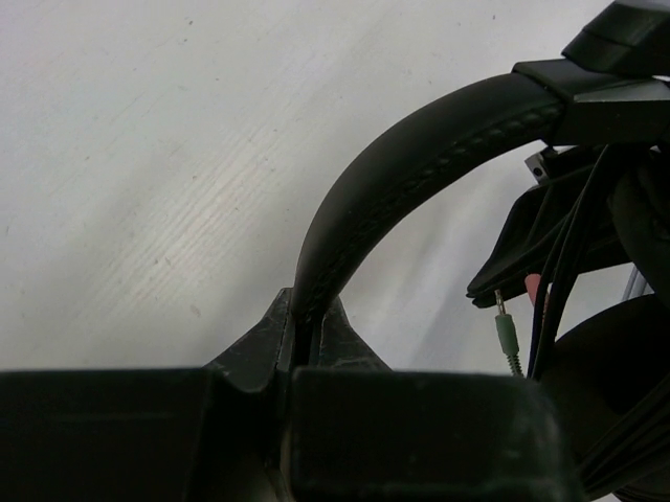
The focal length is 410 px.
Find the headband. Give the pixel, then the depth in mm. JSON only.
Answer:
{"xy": [420, 157], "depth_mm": 94}

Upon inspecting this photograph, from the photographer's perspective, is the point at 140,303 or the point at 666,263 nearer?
the point at 666,263

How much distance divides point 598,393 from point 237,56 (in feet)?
1.01

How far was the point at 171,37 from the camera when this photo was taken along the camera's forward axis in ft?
0.95

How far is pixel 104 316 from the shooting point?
0.25 m

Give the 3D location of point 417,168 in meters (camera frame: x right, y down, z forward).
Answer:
(0.020, -0.020, 0.093)

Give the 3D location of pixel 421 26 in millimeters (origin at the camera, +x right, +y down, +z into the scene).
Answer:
(89, -216, 385)

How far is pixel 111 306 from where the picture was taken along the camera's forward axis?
0.25m

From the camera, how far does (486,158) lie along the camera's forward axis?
3.58 inches

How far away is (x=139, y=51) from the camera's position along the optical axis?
0.28 m

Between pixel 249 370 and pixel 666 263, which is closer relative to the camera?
pixel 249 370

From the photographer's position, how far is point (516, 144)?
90mm

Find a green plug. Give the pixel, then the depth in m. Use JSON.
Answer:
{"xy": [510, 340], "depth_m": 0.213}

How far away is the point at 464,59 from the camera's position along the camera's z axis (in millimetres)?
400

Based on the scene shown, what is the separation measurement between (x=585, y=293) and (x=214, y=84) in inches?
15.99

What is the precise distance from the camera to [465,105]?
0.10m

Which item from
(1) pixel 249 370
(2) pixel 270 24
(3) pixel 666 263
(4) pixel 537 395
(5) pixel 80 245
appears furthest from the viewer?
(2) pixel 270 24

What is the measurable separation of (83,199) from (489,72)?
383 mm

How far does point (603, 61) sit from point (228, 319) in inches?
9.68
